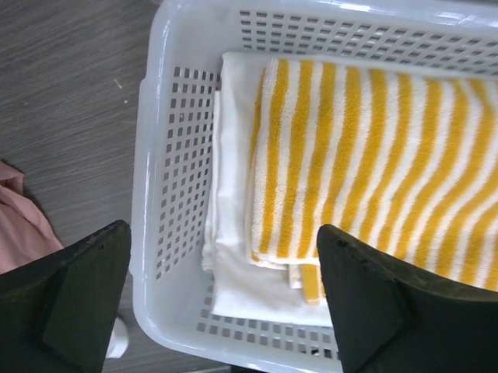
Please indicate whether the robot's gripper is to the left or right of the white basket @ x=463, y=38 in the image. left
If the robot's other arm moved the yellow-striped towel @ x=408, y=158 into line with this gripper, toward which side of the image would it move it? left
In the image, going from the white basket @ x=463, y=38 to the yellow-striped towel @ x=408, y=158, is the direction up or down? down
